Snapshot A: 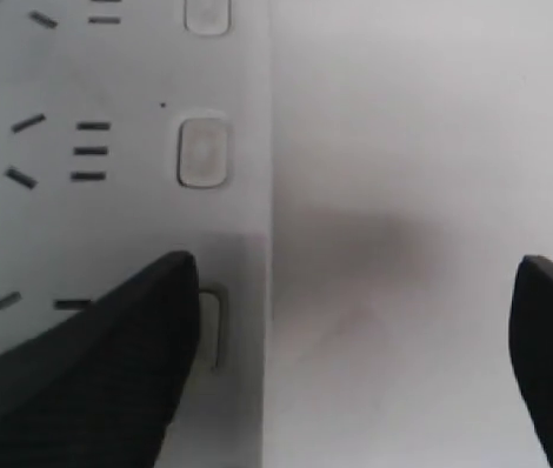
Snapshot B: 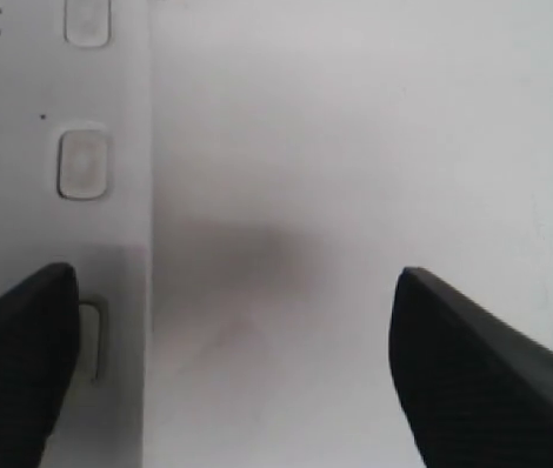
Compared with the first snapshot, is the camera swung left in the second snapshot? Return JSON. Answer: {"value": "no"}
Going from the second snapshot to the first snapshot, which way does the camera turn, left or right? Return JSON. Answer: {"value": "left"}
